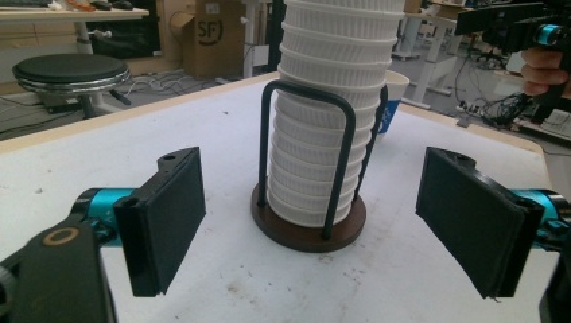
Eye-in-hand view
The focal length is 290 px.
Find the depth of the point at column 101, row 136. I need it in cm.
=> around 35.9 cm
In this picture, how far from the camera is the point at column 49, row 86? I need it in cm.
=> around 85.5 cm
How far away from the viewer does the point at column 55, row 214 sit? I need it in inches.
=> around 9.5 in
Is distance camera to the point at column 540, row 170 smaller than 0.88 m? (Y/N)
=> Y
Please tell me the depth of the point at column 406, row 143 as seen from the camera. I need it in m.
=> around 0.435 m
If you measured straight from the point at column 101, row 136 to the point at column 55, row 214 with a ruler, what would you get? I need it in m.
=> around 0.144 m
